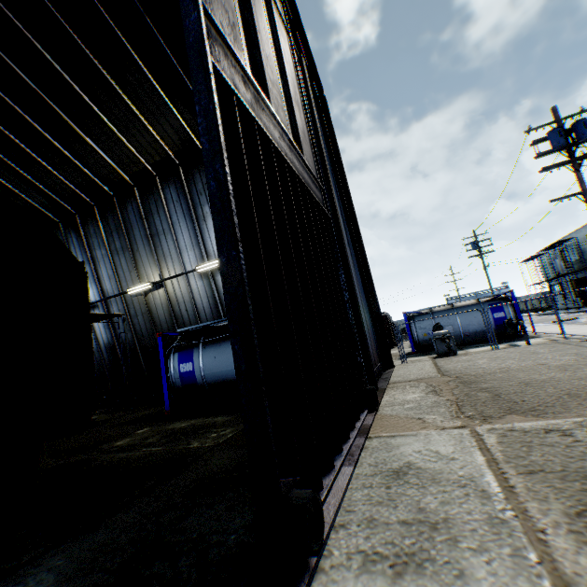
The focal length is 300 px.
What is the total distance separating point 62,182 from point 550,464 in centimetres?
1993

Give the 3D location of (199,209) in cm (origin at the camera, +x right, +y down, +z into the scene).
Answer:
(-448, -396, 1413)

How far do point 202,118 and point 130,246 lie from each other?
1513 centimetres

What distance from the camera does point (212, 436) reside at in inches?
255

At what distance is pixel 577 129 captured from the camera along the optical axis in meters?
12.0

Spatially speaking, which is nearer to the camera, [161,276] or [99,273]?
[161,276]

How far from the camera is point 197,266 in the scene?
46.1 feet

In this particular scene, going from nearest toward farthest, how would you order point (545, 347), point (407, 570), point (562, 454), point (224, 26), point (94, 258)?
point (407, 570), point (562, 454), point (224, 26), point (545, 347), point (94, 258)

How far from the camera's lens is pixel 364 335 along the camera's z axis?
799cm

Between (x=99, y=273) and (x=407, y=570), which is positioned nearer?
(x=407, y=570)

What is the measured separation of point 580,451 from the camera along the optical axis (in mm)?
3016

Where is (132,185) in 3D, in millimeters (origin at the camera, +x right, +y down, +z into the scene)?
(-7783, -5228, 14469)

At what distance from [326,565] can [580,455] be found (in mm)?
2734

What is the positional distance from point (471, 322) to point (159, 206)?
20.2m

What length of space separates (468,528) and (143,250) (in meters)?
16.6

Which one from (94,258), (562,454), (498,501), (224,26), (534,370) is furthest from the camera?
(94,258)

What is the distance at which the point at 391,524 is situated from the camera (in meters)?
2.44

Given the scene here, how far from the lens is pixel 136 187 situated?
594 inches

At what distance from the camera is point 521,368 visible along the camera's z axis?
291 inches

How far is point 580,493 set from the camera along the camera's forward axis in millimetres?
2381

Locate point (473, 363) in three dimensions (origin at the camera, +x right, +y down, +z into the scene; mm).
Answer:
(5651, 2204, 9383)

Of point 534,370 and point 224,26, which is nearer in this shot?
point 224,26

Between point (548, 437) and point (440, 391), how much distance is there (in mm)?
3184
